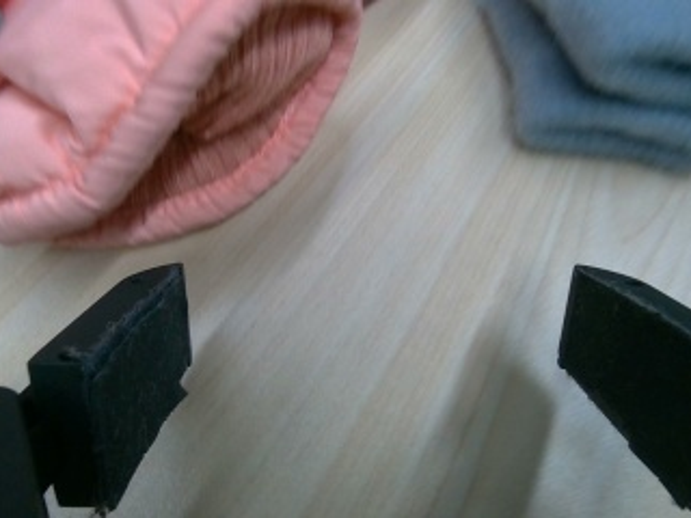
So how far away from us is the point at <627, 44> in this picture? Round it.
Approximately 11 centimetres.
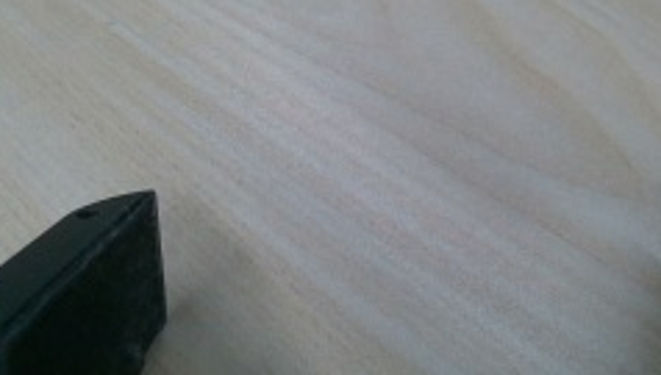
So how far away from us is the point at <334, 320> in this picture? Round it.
Approximately 10 centimetres.
